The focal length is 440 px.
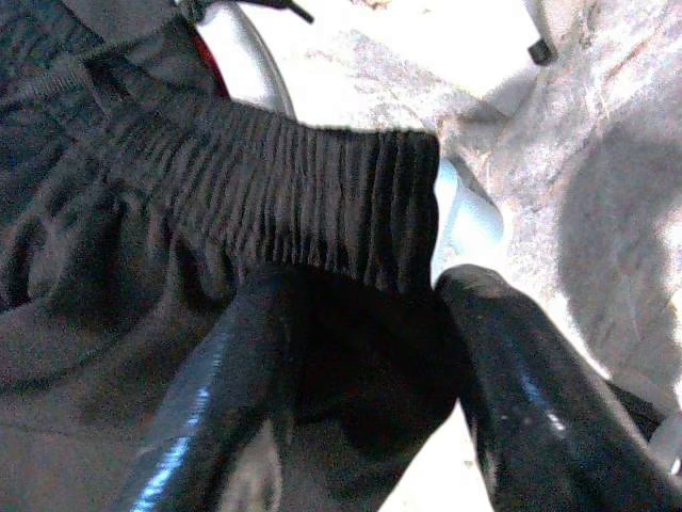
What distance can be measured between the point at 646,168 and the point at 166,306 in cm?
68.1

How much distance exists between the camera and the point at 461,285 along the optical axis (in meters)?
0.083

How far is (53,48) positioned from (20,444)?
113mm

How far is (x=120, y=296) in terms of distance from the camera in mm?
105

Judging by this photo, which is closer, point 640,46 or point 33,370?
point 33,370

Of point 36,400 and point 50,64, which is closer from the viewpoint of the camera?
point 36,400

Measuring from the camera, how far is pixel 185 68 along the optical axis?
0.126m

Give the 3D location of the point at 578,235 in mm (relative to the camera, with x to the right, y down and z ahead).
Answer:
(330, -32, 610)

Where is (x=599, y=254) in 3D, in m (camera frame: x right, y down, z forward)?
(0.352, -0.005, 0.596)

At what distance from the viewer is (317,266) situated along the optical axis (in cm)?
9.3

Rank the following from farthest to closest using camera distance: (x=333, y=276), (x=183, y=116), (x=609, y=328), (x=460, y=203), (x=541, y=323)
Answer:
1. (x=609, y=328)
2. (x=460, y=203)
3. (x=183, y=116)
4. (x=333, y=276)
5. (x=541, y=323)

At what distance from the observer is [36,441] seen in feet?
0.352

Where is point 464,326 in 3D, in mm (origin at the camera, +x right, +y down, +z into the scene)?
(20, 12, 74)

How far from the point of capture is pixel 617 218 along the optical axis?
1.949 feet

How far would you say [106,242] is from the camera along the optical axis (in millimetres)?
108

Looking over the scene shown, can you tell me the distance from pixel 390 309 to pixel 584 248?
0.607 metres

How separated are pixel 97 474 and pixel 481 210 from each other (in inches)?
20.65

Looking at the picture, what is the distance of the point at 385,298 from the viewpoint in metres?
0.092

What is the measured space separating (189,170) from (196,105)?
2.0 centimetres

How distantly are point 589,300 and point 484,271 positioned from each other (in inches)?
23.39

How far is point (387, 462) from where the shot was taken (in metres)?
0.097

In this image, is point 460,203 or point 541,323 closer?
point 541,323

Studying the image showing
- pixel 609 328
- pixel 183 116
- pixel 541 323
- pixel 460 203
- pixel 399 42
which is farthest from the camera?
pixel 399 42
